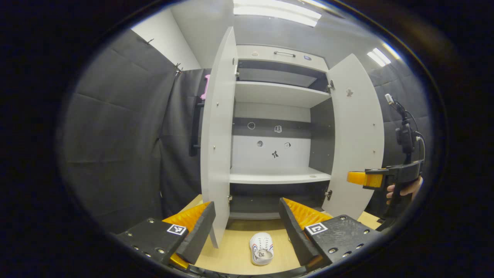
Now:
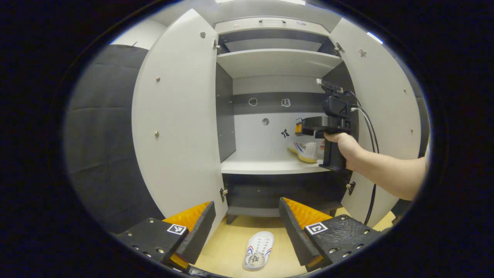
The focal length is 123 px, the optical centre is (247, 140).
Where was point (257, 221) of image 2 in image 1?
[252, 225]
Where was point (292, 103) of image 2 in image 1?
[283, 129]
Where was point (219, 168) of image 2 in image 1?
[228, 178]
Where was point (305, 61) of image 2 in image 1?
[301, 97]
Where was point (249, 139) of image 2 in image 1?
[244, 156]
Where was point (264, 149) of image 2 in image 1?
[256, 165]
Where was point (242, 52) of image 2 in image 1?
[255, 84]
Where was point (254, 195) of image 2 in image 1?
[249, 204]
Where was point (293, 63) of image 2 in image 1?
[290, 97]
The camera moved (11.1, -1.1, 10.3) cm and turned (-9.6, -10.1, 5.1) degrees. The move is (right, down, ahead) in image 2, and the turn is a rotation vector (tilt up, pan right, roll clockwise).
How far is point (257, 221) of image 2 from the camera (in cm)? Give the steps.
Match in image 1: (252, 225)
Lens distortion: too large to triangulate
Depth ≈ 44.4 cm
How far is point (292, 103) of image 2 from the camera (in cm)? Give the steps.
Match in image 1: (283, 129)
Lens distortion: too large to triangulate
Depth ≈ 58.2 cm
